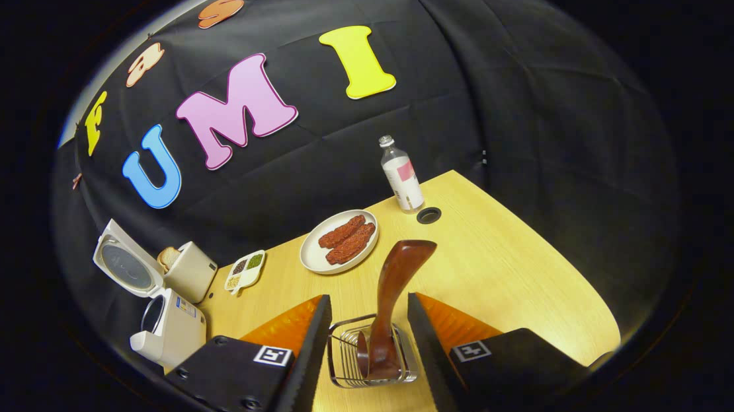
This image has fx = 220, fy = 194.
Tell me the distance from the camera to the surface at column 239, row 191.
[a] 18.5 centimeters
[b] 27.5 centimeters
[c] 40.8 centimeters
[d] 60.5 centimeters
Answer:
[d] 60.5 centimeters
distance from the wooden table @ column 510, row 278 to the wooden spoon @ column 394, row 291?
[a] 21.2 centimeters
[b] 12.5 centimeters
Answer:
[a] 21.2 centimeters
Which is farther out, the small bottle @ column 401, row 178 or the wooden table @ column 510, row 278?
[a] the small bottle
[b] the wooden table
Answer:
[a] the small bottle
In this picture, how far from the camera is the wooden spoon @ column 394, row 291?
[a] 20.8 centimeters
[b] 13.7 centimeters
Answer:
[b] 13.7 centimeters
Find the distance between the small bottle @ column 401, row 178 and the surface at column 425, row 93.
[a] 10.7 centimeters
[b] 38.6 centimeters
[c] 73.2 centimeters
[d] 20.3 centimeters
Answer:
[b] 38.6 centimeters
